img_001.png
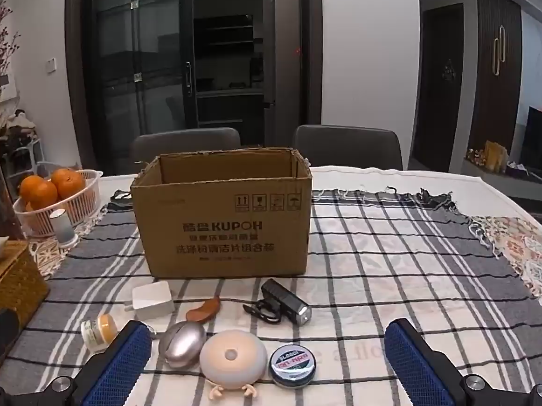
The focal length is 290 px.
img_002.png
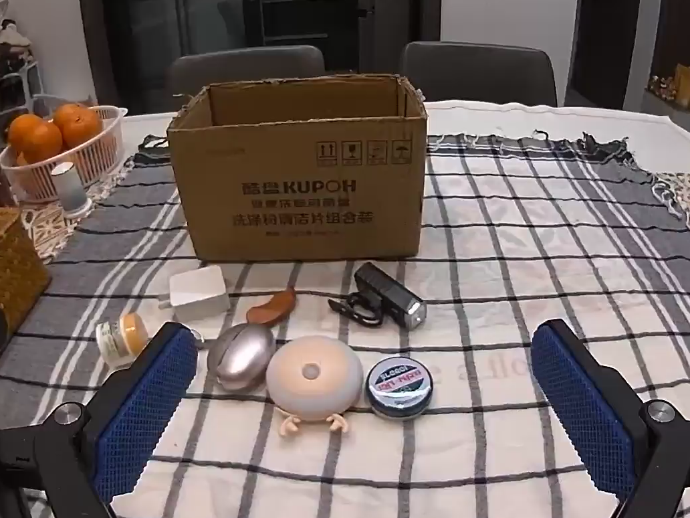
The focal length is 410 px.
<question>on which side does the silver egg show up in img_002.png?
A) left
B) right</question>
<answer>A)</answer>
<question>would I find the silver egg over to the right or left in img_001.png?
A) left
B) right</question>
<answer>A)</answer>
